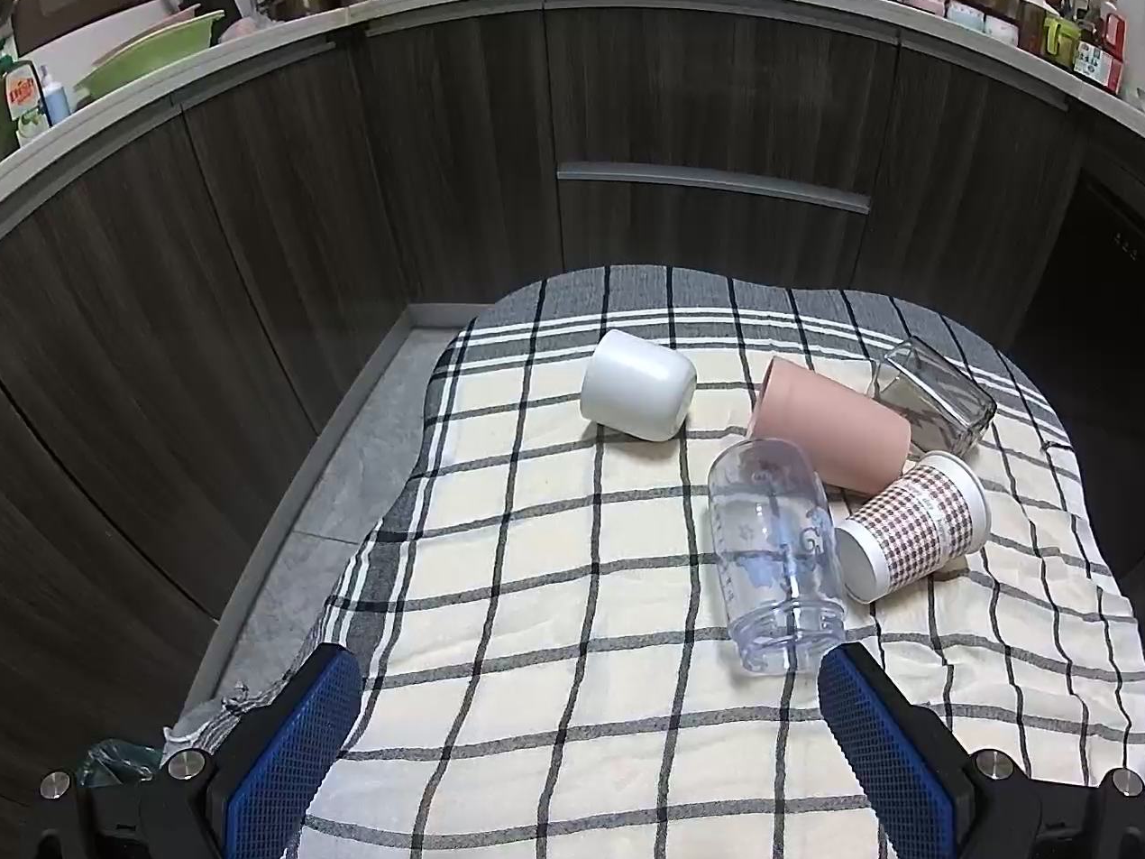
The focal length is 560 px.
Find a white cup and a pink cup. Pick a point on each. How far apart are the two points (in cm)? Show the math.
White cup: at (638, 389), depth ≈ 35.6 cm
Pink cup: at (858, 442), depth ≈ 32.3 cm
Offset across the image ≈ 14.3 cm
Depth offset = 35.6 - 32.3 = 3.3 cm
Total distance = sqrt(offset across the image^2 + depth offset^2) = sqrt(14.3^2 + 3.3^2) = 14.7 cm
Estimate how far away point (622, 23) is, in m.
0.67
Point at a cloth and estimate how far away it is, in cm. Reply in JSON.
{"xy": [568, 828], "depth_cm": 23.8}
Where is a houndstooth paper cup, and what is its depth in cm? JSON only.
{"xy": [934, 515], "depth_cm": 27.8}
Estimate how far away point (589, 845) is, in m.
0.23
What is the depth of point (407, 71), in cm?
77.1
